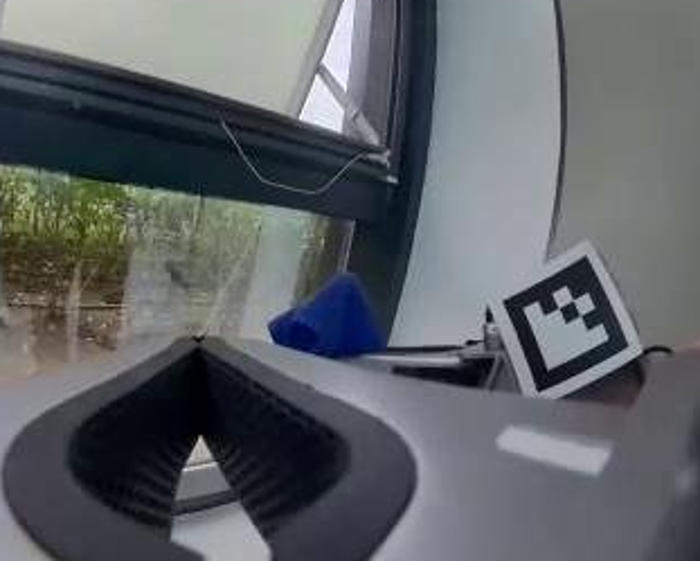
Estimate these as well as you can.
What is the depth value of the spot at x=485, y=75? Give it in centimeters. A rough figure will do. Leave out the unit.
60
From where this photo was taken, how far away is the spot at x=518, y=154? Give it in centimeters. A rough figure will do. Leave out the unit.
58
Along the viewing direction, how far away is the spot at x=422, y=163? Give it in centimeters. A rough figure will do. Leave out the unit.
69
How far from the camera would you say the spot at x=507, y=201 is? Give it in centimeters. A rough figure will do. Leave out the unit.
60
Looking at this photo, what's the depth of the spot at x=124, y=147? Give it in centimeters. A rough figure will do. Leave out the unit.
31
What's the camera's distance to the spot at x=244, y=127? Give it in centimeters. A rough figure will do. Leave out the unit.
40
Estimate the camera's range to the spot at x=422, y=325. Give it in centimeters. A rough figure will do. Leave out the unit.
72
